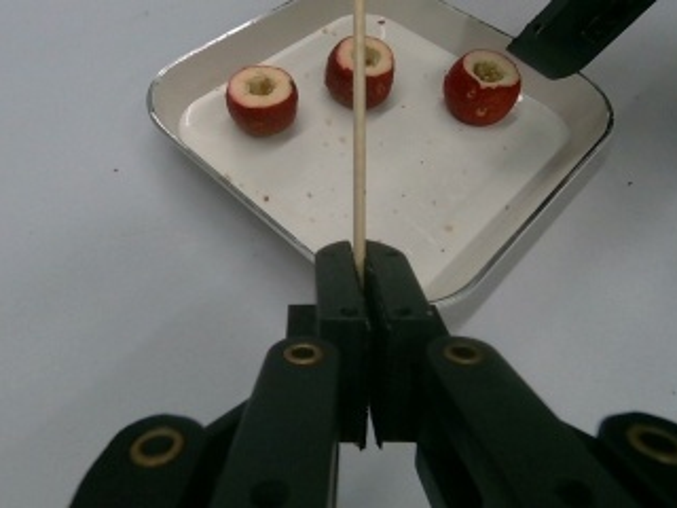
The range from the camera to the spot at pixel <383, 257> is 9.5 centimetres.
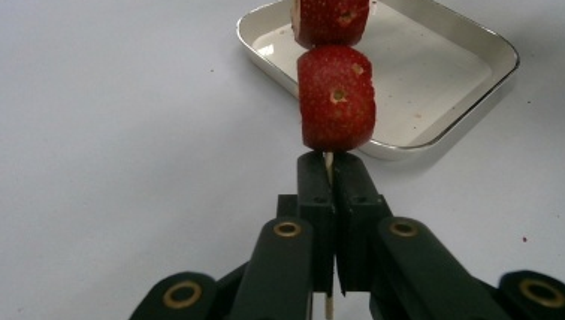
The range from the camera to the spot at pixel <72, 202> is 15.4 centimetres.
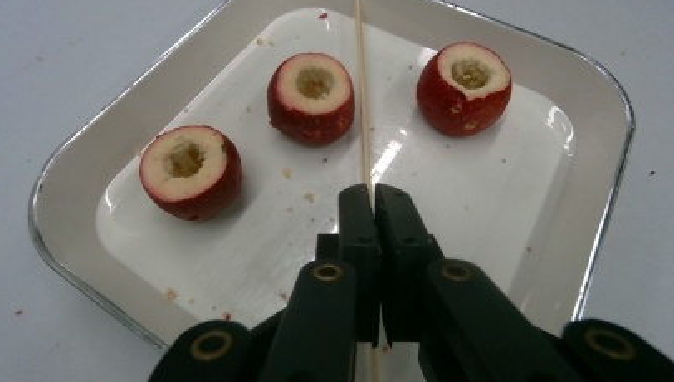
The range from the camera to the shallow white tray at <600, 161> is 11.6 centimetres.
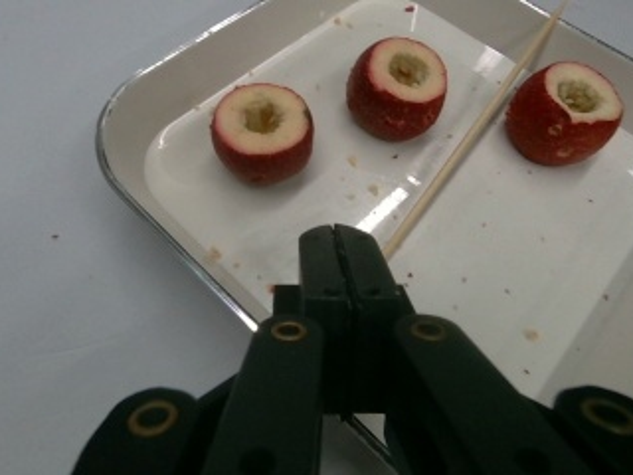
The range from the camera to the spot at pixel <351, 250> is 8.9 centimetres.
